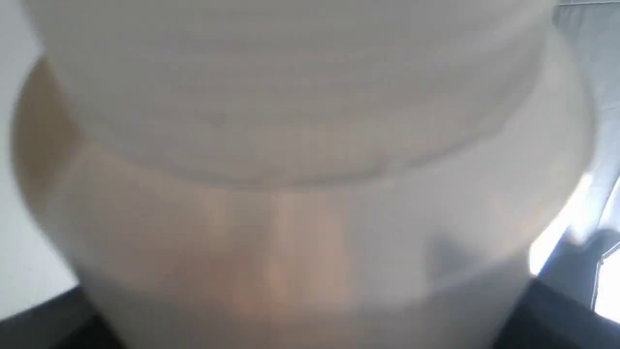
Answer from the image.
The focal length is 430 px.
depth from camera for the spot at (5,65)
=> approx. 22.6 centimetres
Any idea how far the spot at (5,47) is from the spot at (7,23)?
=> approx. 1.2 centimetres
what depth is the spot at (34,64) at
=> approx. 24.1 centimetres
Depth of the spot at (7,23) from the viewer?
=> approx. 22.5 centimetres
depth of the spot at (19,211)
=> approx. 24.5 centimetres
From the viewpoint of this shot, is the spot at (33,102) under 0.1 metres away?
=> no
